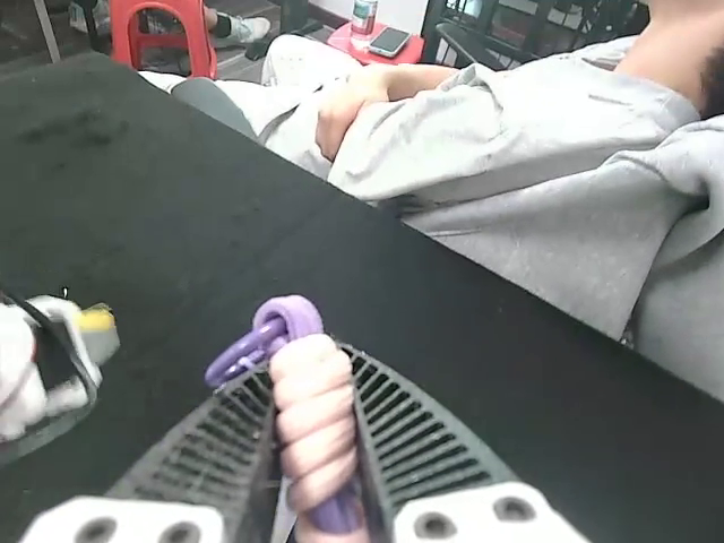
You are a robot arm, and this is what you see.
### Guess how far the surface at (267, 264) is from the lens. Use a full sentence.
The z-distance from the camera to the surface at (267, 264) is 18.1 inches.

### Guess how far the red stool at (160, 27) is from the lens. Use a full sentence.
The z-distance from the camera to the red stool at (160, 27) is 75.2 inches.

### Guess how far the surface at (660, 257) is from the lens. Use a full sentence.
The z-distance from the camera to the surface at (660, 257) is 18.4 inches.

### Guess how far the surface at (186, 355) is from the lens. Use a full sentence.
The z-distance from the camera to the surface at (186, 355) is 15.4 inches.

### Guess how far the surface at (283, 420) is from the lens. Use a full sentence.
The z-distance from the camera to the surface at (283, 420) is 4.3 inches.

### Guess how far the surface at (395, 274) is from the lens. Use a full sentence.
The z-distance from the camera to the surface at (395, 274) is 18.6 inches.

